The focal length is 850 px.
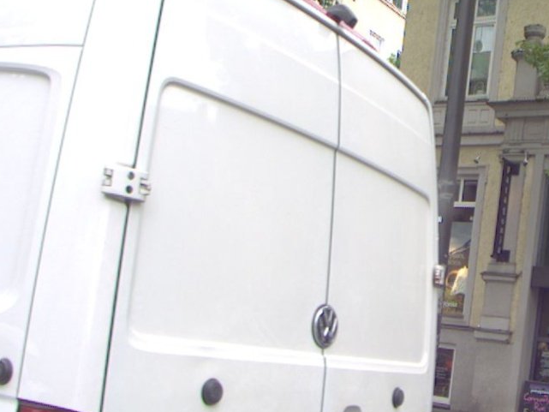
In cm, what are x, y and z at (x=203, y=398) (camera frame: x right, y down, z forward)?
(-19, 50, 228)

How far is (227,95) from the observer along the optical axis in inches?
95.7

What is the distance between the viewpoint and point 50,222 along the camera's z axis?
225 cm

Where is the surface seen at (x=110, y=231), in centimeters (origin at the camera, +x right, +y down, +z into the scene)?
(-39, 7, 215)

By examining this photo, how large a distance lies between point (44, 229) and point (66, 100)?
0.33m

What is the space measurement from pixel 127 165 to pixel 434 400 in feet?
5.33

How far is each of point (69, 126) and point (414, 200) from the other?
1.44 m

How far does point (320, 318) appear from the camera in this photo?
2.72 m

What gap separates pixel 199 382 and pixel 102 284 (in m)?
0.38

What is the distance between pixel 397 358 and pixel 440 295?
0.45 meters

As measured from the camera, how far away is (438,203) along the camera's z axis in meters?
3.39

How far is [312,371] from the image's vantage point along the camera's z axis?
8.63 ft

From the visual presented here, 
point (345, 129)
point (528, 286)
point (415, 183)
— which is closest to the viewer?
point (345, 129)

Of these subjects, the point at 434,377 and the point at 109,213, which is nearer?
the point at 109,213

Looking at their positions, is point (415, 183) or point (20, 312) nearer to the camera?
point (20, 312)

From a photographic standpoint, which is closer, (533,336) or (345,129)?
(345,129)

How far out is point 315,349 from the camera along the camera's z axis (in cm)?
267

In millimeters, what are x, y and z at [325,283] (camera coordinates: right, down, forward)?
(166, 236, 2712)

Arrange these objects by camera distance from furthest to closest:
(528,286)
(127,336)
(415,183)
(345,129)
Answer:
(528,286) → (415,183) → (345,129) → (127,336)

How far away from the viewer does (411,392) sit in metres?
3.13

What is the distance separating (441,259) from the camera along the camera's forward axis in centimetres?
329

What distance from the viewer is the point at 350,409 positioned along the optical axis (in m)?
2.77

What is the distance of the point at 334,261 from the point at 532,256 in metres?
12.4
